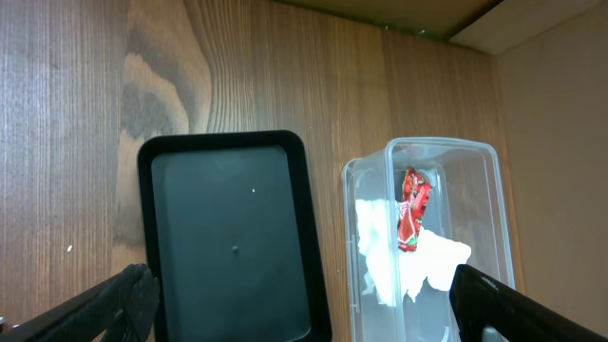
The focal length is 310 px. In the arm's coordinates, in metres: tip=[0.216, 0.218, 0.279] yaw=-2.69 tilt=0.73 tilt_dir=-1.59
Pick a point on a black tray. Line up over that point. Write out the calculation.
Black tray: pixel (231, 229)
Where the gripper would land: (208, 241)
Offset right in the image ~ 0.026 m
Offset up in the image ~ 0.014 m
Image right, in the arm's axes = (cos(yaw), sin(yaw)) = (cos(-2.69), sin(-2.69)) = (-0.900, -0.436)
Image up, in the arm's axes = (-sin(yaw), cos(yaw)) = (0.436, -0.900)
Move = offset right * image right + offset up * image up = 0.026 * (-0.900, -0.436) + 0.014 * (0.436, -0.900) = (-0.017, -0.024) m
New position = tip + move = (0.216, 0.218) + (-0.017, -0.024) = (0.199, 0.194) m
Length of the move = sqrt((-0.017)**2 + (-0.024)**2) = 0.029 m
Lined up to begin with (within 0.02 m)? 0.029 >= 0.02, so no
